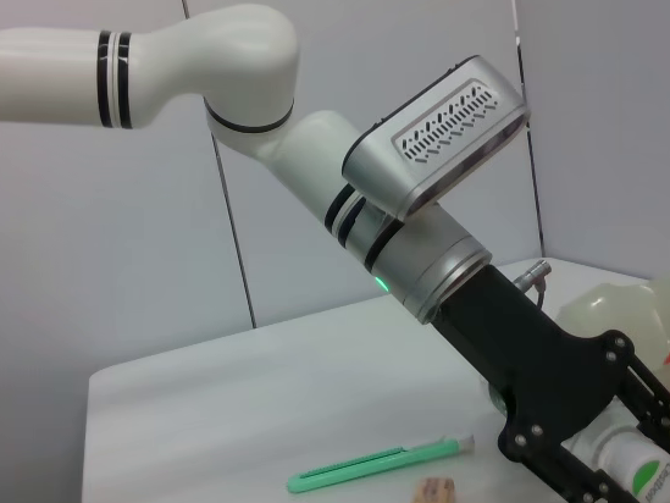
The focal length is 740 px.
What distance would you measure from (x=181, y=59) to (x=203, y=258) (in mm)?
465

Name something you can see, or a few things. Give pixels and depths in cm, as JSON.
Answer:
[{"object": "green label", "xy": [644, 476], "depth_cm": 36.9}]

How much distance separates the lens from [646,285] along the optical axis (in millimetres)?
616

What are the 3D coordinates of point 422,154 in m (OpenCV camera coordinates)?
(0.043, -0.048, 0.365)

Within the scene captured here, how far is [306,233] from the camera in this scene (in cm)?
90.6

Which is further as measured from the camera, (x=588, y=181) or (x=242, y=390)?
(x=588, y=181)

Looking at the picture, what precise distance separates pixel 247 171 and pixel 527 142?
372mm

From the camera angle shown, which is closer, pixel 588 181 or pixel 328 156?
pixel 328 156

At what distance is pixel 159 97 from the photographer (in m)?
0.439

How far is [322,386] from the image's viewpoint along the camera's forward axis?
2.189 ft

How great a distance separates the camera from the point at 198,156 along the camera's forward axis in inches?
33.50

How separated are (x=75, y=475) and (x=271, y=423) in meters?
0.380

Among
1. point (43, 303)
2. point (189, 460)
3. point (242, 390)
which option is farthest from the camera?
point (43, 303)

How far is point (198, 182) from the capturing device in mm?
855

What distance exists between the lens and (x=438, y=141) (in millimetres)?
367

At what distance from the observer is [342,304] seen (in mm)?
935

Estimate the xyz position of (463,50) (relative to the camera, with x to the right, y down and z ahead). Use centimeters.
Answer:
(15.9, -24.8, 92.5)

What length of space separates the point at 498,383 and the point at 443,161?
0.122 meters
